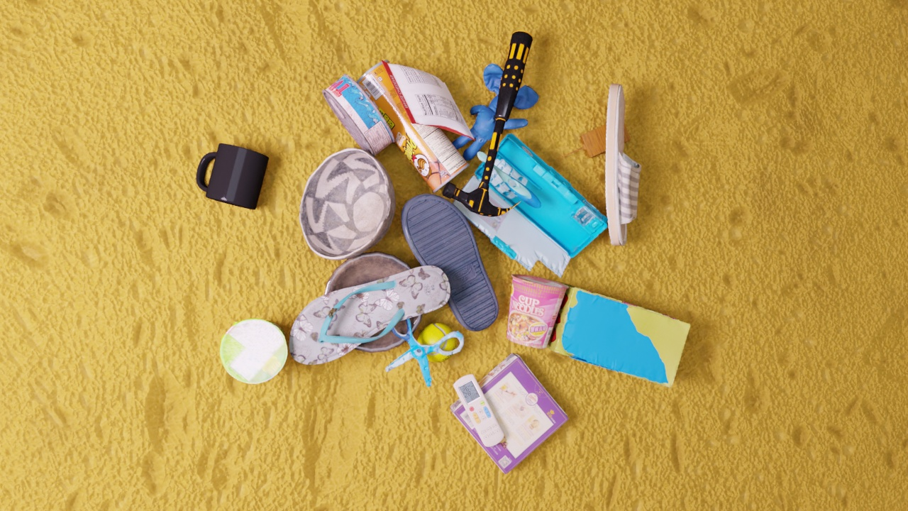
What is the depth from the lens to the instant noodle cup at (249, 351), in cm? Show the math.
Edges: (219, 351), (288, 351)
Actual span across the line of sight ≈ 10.8 cm
Span in pixels = 288 − 219 = 69 px
Focal length ≈ 650 px
Distance = focal length × actual span / span in pixels = 650 × 10.8 / 69 = 101.7 cm
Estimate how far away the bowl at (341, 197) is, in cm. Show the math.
Edges: (346, 148), (346, 258)
Actual span across the line of sight ≈ 17.6 cm
Span in pixels = 258 − 148 = 110 px
Distance = focal length × actual span / span in pixels = 650 × 17.6 / 110 = 104.0 cm
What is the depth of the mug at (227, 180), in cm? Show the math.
Edges: (198, 165), (263, 182)
Actual span across the line of sight ≈ 10.7 cm
Span in pixels = √((263 − 198)² + (182 − 165)²) = 67 px
Distance = focal length × actual span / span in pixels = 650 × 10.7 / 67 = 103.8 cm
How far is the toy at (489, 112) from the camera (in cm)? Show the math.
Edges: (501, 70), (464, 159)
Actual span across the line of sight ≈ 16.2 cm
Span in pixels = √((501 − 464)² + (159 − 70)²) = 96 px
Distance = focal length × actual span / span in pixels = 650 × 16.2 / 96 = 109.7 cm
